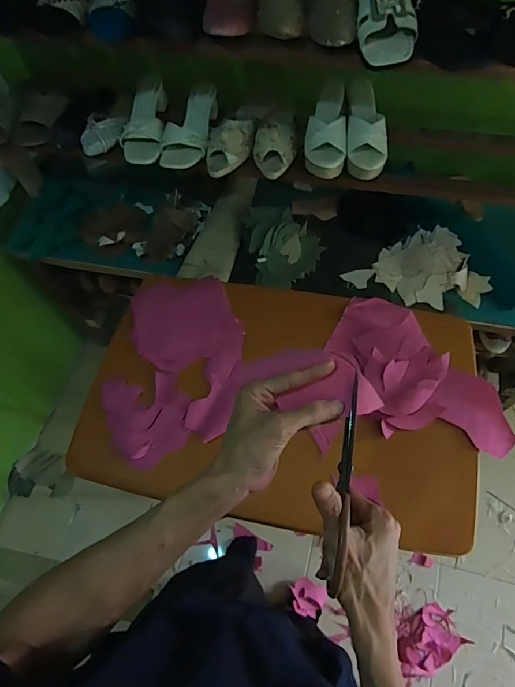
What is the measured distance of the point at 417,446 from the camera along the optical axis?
728 millimetres

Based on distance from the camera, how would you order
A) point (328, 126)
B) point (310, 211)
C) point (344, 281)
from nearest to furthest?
point (328, 126), point (344, 281), point (310, 211)

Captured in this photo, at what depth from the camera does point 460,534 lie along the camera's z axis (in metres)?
0.653

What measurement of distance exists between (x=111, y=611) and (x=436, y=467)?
554mm

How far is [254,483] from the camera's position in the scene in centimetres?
37.9

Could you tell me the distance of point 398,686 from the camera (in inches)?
12.85

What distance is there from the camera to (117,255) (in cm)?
110.6

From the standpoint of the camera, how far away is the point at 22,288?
4.244 feet

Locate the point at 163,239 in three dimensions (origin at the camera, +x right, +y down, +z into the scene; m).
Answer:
(-0.243, -0.267, 1.100)

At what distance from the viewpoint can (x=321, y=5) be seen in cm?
67.4

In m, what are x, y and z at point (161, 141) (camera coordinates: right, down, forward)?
(-0.200, -0.424, 0.906)

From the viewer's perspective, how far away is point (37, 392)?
4.720 ft

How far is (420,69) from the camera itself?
2.152 feet

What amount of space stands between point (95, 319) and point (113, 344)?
2.285 ft

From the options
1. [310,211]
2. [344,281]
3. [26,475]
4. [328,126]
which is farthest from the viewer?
[26,475]

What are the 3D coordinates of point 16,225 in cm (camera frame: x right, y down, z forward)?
(-66.5, -32.4, 118.8)

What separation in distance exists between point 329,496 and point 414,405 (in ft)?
1.573

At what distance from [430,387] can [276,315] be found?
0.394 m

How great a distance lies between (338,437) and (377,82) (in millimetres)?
710

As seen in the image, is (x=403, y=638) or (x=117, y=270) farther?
(x=403, y=638)

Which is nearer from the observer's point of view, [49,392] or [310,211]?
[310,211]

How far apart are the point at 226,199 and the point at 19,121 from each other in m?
0.476

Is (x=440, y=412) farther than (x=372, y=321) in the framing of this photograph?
No
